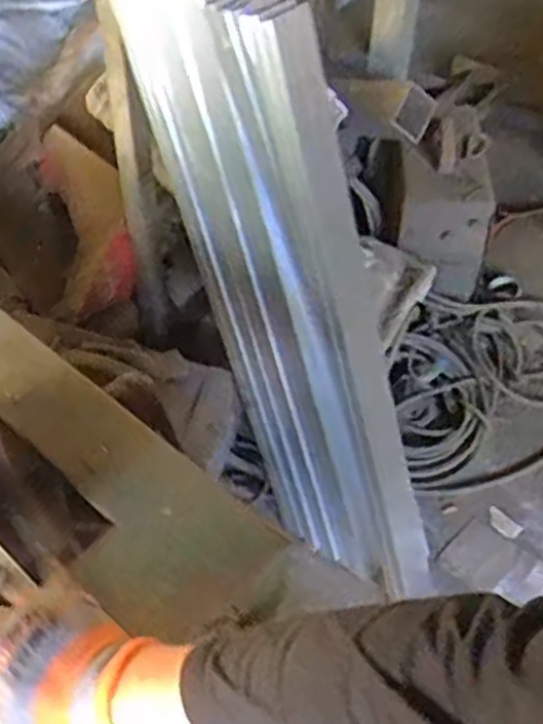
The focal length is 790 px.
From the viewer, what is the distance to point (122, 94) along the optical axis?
1.352 metres

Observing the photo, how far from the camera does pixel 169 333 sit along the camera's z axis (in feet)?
5.655

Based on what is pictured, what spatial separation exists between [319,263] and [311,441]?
1.256 ft

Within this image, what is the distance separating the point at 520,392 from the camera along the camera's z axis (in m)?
1.929

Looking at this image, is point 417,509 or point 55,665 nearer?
point 55,665

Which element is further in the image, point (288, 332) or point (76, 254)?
point (76, 254)

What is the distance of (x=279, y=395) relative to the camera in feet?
4.828

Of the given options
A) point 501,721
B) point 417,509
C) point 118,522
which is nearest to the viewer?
point 501,721

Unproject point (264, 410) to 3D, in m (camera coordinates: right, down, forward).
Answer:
(-0.014, 0.093, 1.512)

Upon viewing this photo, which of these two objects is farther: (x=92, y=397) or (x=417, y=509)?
(x=417, y=509)

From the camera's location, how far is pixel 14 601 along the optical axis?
0.566 metres

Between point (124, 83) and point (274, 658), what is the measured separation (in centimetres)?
110.7

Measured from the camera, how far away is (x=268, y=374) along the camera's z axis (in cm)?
145.3

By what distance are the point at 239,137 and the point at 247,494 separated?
78.0 centimetres

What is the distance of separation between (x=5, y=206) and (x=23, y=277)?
161mm

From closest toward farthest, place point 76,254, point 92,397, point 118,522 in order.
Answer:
point 118,522
point 92,397
point 76,254

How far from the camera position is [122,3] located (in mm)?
1226

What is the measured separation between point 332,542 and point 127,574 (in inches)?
35.71

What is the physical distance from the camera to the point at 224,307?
1412 mm

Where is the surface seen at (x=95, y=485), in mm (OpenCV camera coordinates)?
(-175, 123, 775)

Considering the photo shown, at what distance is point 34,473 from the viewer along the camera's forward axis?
760 mm

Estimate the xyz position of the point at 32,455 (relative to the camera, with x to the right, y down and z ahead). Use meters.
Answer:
(-0.248, 0.097, 0.802)

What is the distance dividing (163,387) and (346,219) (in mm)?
470
